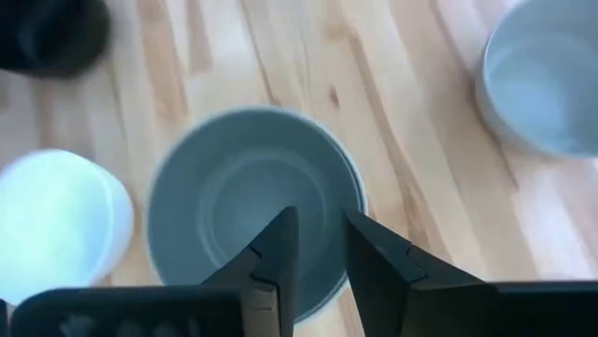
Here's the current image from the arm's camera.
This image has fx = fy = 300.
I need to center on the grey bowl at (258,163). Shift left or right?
left
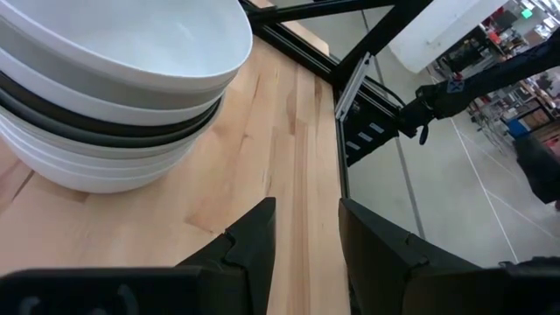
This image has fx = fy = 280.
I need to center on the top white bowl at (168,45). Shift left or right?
left
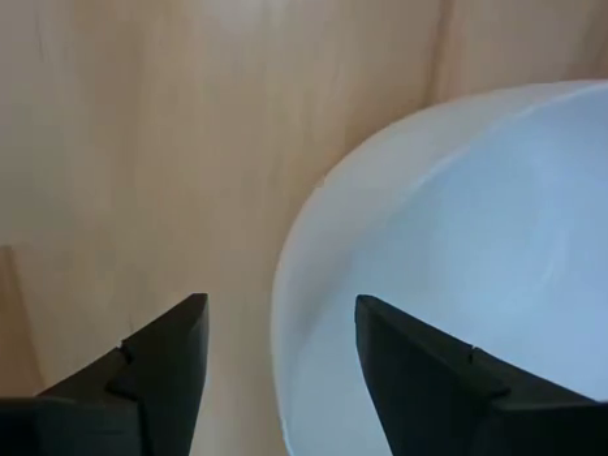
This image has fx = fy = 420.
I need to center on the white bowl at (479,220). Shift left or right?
right
